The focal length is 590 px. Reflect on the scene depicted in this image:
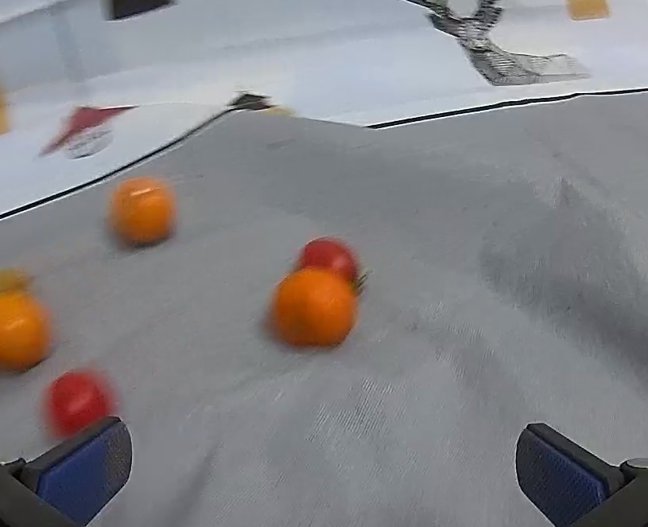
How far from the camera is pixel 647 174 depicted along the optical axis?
1.185 feet

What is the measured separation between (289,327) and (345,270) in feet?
0.123

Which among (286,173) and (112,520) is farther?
(286,173)

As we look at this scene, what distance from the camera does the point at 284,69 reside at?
48.5 centimetres

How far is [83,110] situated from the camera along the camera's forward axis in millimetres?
437

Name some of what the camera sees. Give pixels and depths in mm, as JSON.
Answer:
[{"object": "tomato", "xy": [78, 400], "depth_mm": 218}, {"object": "orange", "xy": [315, 306], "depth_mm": 252}]

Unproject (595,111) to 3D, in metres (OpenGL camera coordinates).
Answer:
(0.220, 0.126, -0.439)

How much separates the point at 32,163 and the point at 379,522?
353 mm

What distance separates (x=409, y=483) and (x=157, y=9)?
0.413 m

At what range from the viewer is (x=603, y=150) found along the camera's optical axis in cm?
38.7

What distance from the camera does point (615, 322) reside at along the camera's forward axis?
0.799 feet

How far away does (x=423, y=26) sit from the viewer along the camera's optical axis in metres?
0.511

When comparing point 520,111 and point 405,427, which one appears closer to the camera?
point 405,427

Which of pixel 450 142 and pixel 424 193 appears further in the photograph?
pixel 450 142

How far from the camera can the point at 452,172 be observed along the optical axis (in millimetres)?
347

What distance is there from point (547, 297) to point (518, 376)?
1.99 inches

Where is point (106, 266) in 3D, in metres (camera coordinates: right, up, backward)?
(-0.118, -0.001, -0.308)

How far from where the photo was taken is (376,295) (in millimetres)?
279
